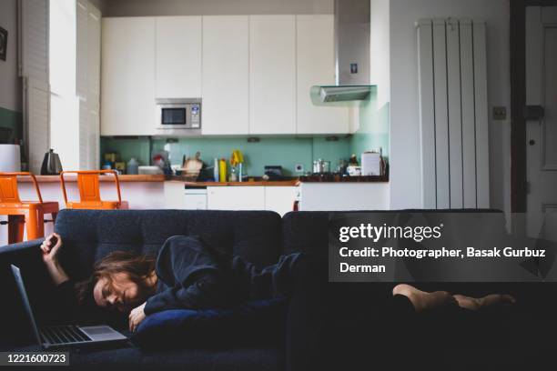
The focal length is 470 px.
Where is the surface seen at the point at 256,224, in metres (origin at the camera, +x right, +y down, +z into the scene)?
(-0.09, 0.16, 2.00)

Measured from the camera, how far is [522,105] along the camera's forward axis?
3494mm

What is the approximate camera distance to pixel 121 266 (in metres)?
1.80

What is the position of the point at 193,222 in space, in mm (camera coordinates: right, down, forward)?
(-363, 157, 2018)

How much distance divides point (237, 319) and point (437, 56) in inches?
108

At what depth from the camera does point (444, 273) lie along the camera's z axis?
6.13ft

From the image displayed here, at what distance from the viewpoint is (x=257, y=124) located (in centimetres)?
571

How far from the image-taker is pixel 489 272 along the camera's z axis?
6.20ft

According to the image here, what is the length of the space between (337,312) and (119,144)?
17.8 ft

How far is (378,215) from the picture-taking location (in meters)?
2.07

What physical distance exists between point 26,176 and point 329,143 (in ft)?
11.8

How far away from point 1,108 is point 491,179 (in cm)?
429

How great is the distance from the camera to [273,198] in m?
5.44

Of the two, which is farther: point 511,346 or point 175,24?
point 175,24

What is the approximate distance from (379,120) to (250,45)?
2.35 metres

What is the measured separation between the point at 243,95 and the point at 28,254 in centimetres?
410

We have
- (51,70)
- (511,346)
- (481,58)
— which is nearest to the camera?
(511,346)

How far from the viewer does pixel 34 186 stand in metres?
3.89

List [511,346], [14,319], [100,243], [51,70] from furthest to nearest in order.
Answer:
1. [51,70]
2. [100,243]
3. [14,319]
4. [511,346]

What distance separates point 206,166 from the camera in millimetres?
6102

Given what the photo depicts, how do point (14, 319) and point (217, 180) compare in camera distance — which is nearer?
point (14, 319)

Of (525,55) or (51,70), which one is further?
(51,70)

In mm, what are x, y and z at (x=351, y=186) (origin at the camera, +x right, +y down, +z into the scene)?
(545, 10, 3516)
